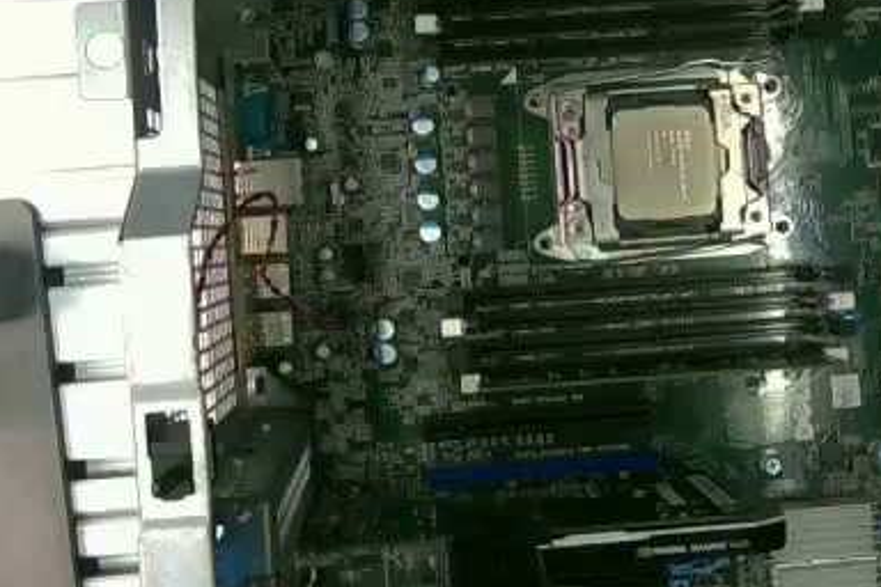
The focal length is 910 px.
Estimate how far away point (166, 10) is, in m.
0.223
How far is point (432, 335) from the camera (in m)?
0.354
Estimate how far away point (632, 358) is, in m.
0.356
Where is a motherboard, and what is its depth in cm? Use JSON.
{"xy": [627, 244], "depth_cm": 35.4}
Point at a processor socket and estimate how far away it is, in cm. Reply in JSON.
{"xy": [661, 150], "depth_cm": 35.3}
